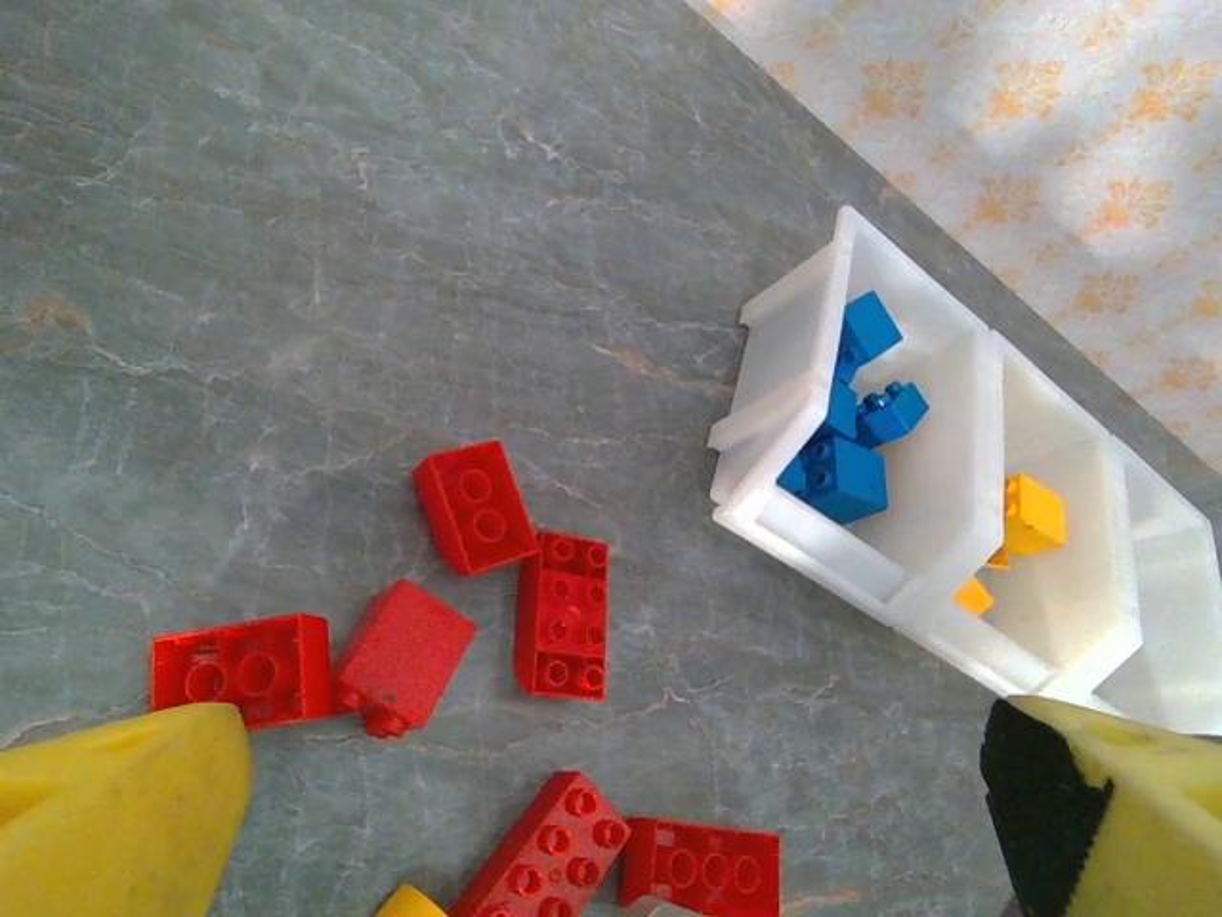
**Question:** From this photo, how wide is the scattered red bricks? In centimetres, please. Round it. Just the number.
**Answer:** 3

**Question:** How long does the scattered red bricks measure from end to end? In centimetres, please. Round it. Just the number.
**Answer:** 6

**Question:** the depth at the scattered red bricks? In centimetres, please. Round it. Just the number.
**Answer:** 29

